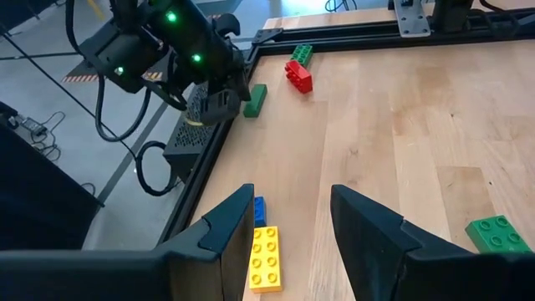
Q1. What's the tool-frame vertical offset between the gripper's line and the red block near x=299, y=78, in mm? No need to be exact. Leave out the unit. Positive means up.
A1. 18

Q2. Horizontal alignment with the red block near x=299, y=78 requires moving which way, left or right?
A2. right

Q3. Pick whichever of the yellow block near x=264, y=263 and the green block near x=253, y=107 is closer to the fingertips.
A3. yellow block

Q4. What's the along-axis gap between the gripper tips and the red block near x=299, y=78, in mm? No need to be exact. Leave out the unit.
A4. 382

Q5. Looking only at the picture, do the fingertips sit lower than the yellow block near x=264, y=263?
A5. no

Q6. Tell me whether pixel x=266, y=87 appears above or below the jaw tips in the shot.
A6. above

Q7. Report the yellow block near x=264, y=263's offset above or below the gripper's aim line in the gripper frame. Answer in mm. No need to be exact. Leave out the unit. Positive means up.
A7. -147

